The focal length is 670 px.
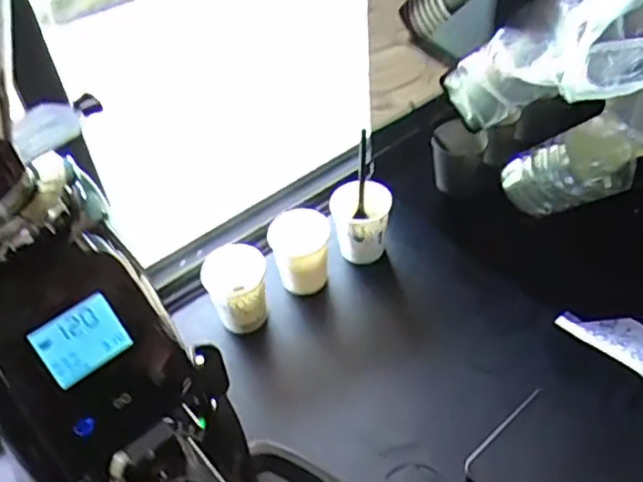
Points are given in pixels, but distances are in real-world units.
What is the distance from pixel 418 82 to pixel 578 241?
238 millimetres

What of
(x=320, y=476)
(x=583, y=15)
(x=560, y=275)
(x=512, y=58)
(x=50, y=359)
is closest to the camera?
(x=50, y=359)

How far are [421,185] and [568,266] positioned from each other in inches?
8.60

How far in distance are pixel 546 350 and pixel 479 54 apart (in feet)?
1.051

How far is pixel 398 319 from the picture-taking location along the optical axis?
2.551 feet

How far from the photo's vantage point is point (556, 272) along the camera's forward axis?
0.705 m

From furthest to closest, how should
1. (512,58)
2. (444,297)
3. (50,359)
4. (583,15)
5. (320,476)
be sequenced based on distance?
(444,297), (320,476), (512,58), (583,15), (50,359)

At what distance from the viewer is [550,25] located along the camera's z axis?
524 millimetres

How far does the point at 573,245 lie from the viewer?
66.2 cm

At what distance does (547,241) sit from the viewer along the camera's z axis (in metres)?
0.691

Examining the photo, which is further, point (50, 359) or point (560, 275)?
point (560, 275)

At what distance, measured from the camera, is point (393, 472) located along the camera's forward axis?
622mm

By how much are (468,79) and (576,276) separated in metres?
0.235

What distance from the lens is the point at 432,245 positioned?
0.771m

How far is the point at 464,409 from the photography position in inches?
28.09

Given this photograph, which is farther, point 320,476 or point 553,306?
point 553,306

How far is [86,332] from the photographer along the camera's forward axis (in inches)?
15.41

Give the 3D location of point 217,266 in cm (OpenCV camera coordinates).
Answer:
(-10.9, 2.6, 69.6)

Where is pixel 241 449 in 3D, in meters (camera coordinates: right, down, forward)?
(-0.075, 0.196, 0.627)

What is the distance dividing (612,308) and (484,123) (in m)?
0.225

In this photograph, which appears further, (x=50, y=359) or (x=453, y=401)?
(x=453, y=401)

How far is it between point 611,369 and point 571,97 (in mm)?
325

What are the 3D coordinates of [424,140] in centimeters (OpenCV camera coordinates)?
(12.4, -12.1, 80.1)
